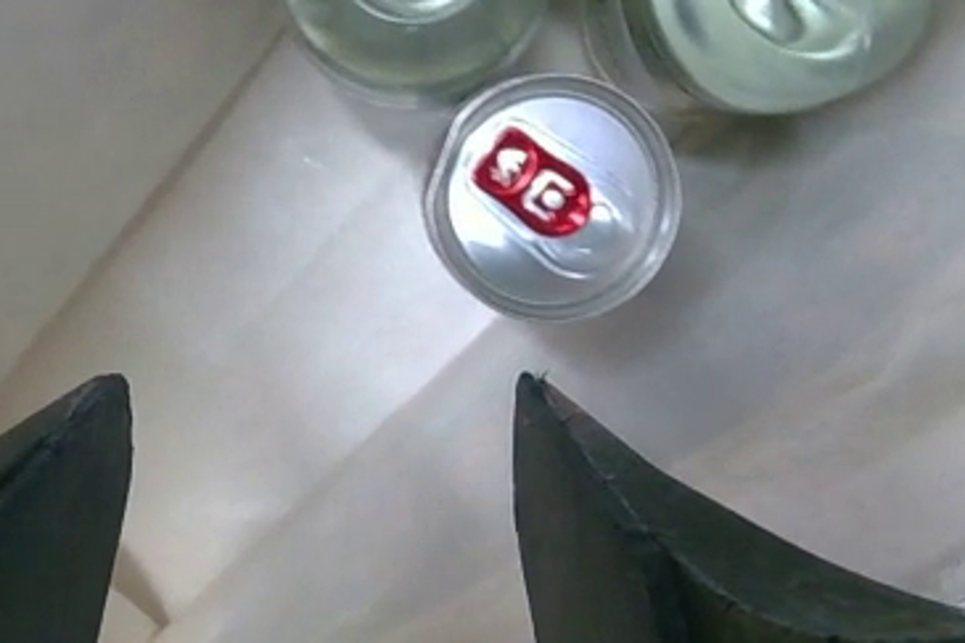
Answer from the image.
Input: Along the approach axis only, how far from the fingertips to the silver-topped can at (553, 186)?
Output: 3 inches
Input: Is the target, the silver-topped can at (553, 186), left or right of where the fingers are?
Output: Right
